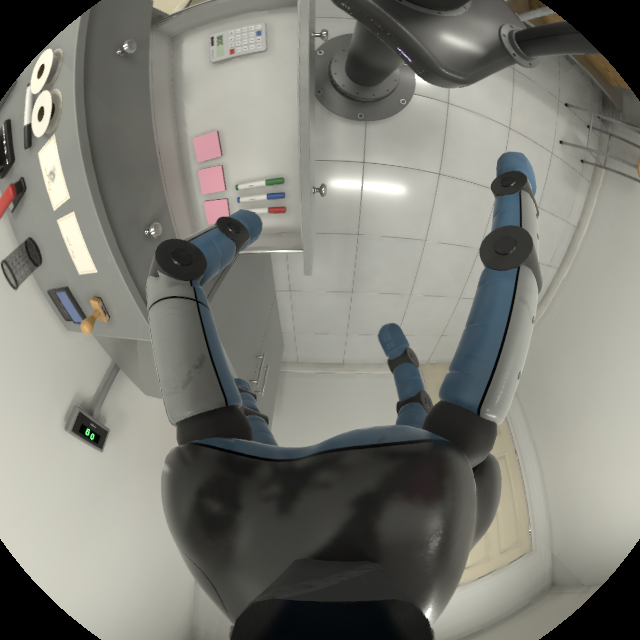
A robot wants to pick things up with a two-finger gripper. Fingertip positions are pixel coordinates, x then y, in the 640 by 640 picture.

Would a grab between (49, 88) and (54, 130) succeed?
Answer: Yes

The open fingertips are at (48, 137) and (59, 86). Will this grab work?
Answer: Yes

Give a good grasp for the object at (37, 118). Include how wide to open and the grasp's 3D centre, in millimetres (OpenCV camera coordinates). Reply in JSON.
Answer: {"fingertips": [[46, 137], [53, 86]], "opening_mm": 90, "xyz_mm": [-416, -320, 58]}

